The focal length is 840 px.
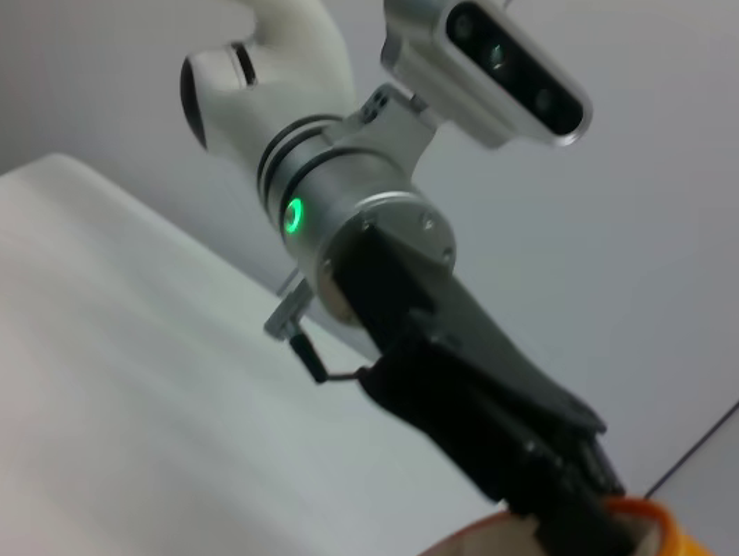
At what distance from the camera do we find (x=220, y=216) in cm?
75.3

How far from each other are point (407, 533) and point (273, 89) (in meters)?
0.293

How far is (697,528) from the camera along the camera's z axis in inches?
28.34

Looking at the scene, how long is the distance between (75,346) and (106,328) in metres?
0.038

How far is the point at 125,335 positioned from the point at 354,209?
0.843ft

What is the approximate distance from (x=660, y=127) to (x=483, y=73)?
1.517 ft

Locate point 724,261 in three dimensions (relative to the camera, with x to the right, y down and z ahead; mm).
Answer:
(320, -15, 755)

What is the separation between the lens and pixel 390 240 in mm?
307

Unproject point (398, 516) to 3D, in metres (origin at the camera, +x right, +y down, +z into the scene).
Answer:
(0.019, 0.157, 0.554)

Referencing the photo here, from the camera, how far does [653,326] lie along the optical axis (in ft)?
2.545

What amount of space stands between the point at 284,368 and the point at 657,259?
0.358m

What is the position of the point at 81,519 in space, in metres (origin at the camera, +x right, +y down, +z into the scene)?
(-0.123, 0.103, 0.367)

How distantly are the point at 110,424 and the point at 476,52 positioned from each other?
266 mm

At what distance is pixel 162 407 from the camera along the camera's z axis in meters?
0.479

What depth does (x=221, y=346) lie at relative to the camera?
591 millimetres

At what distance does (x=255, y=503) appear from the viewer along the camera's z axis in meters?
0.461

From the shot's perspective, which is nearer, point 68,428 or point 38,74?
point 68,428

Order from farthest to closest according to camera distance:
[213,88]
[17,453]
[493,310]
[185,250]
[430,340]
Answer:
[493,310] > [185,250] > [213,88] > [17,453] > [430,340]

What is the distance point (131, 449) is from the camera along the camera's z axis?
43.1 centimetres

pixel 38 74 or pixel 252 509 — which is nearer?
pixel 252 509

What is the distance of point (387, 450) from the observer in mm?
628

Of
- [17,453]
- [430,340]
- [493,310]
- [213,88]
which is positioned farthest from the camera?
[493,310]

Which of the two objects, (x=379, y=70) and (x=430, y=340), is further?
(x=379, y=70)
